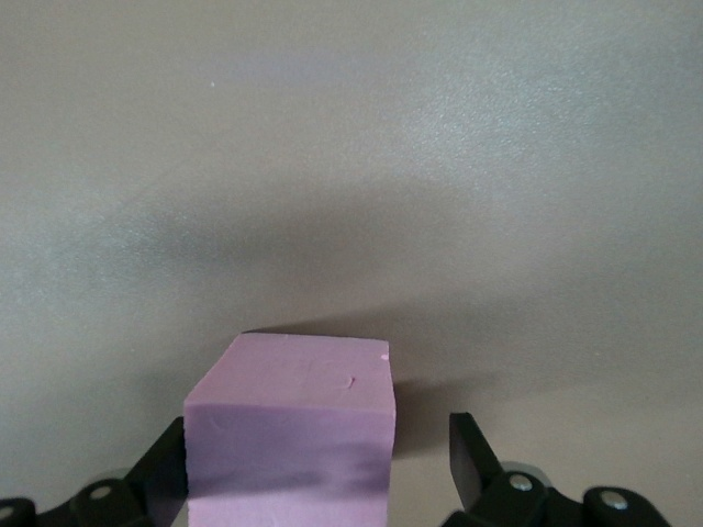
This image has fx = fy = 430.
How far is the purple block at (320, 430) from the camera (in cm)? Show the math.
Real size ≈ 6.1 cm
Edges: (186, 430), (393, 430)
Apparent size = 393 - 186 = 207 px
Depth = focal length × real size / apparent size = 430 × 6.1 / 207 = 12.7 cm
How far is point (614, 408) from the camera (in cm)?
18.0
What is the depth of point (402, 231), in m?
0.17
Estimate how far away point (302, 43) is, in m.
0.16
